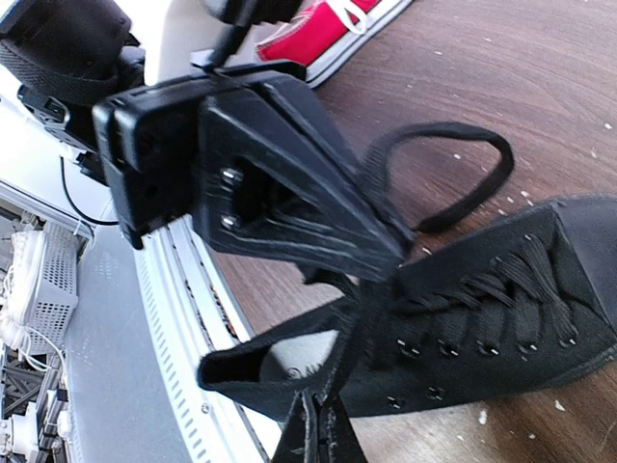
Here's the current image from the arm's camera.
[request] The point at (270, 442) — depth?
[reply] 20.1 centimetres
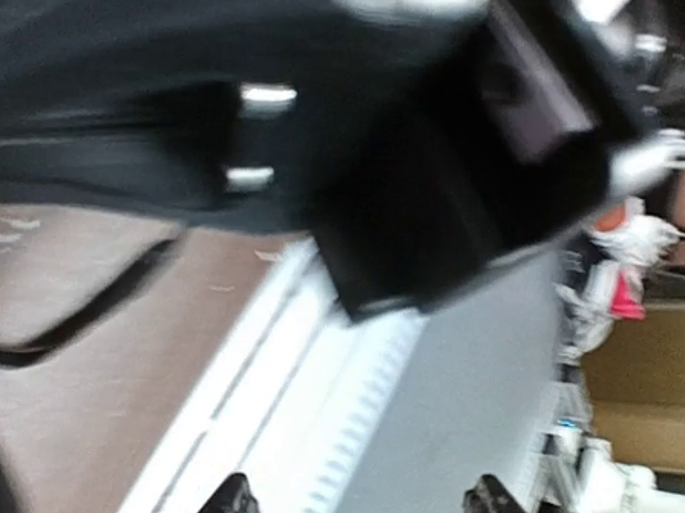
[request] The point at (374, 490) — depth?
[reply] 32.4 centimetres
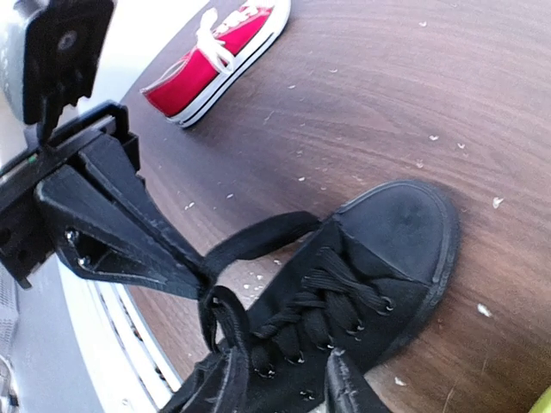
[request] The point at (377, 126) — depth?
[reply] 21.9 centimetres
